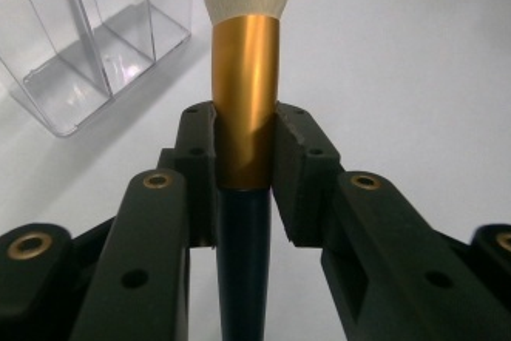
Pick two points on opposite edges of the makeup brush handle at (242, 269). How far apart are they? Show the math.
Physical size ≈ 1.7 cm
Edge pixels: (218, 269), (267, 269)
Size in pixels = 267 - 218 = 49 px
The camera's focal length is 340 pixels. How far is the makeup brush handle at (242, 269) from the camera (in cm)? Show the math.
Depth = focal length * physical size / size in pixels = 340 * 1.7 / 49 = 11.8 cm
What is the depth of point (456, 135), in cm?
24.0
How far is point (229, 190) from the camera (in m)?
0.11
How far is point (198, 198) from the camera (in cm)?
8.4
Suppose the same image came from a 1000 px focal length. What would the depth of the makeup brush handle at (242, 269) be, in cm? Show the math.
Depth = focal length * physical size / size in pixels = 1000 * 1.7 / 49 = 34.7 cm
